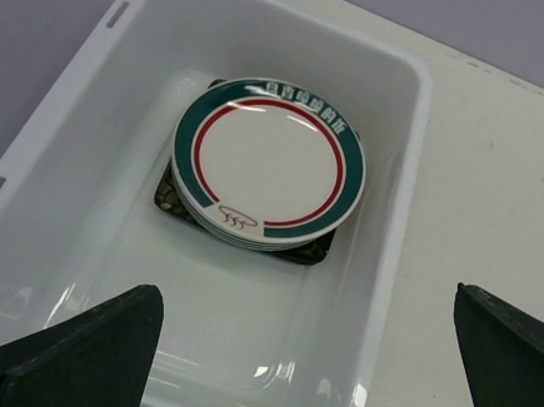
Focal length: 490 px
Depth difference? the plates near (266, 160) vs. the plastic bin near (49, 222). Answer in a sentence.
Measured from the camera, the plates near (266, 160) sit behind the plastic bin near (49, 222) by 8.8 centimetres.
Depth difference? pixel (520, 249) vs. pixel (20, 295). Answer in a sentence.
Measured from the camera, pixel (520, 249) sits behind pixel (20, 295) by 16.6 centimetres.
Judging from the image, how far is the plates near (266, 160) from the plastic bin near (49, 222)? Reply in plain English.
Straight-line distance, the plates near (266, 160) to the plastic bin near (49, 222): 21.4 centimetres.
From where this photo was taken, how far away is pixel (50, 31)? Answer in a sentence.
Judging by eye, pixel (50, 31) is 49.7 centimetres from the camera.
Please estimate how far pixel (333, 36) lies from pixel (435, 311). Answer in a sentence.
The actual distance between pixel (333, 36) and pixel (435, 311) is close to 32.1 centimetres.
